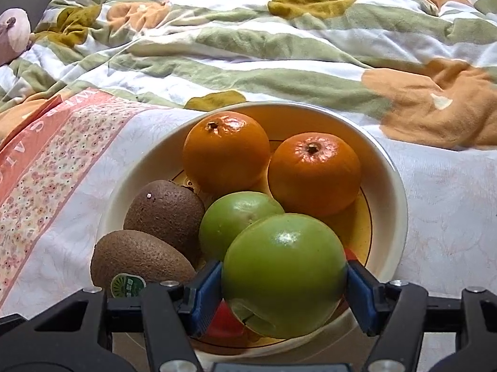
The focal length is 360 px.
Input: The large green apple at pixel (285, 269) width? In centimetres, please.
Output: ~4.5cm
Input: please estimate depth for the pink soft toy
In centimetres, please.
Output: ~80.8cm
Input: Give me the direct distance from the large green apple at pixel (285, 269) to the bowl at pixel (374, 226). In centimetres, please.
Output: ~11.3cm
